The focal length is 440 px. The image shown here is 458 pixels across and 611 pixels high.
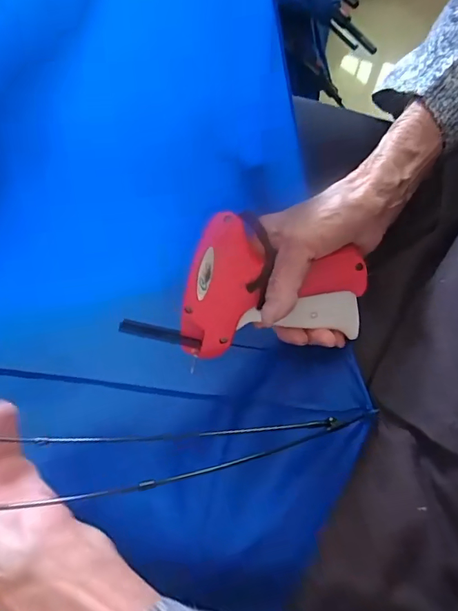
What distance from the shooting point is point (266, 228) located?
0.297m

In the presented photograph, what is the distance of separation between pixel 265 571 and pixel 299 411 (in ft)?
0.329

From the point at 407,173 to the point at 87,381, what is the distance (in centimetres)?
27.1

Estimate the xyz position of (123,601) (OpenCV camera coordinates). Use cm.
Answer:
(-5.2, 14.5, 21.5)

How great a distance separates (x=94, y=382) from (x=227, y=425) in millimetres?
106

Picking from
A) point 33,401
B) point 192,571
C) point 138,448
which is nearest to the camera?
point 192,571

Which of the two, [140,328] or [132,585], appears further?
[140,328]

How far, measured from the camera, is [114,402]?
0.325 m

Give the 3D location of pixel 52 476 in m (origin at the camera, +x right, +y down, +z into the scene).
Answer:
(-0.114, 0.110, 0.282)

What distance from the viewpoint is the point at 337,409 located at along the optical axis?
300 millimetres

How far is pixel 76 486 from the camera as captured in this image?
282mm

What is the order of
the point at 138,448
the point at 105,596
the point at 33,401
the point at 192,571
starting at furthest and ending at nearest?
the point at 33,401, the point at 138,448, the point at 192,571, the point at 105,596

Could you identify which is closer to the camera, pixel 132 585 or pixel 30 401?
pixel 132 585

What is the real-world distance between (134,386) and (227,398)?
71 millimetres

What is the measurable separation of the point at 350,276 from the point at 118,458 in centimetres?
20.0

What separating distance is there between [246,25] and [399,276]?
0.220 metres

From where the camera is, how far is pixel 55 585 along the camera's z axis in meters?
0.208

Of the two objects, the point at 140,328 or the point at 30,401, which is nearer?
the point at 140,328

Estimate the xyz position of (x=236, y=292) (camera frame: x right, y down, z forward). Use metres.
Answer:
(0.005, -0.009, 0.296)

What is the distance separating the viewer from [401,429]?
289 millimetres

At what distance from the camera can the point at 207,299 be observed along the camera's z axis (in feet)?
0.969

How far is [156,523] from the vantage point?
275mm

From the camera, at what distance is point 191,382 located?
32.7cm
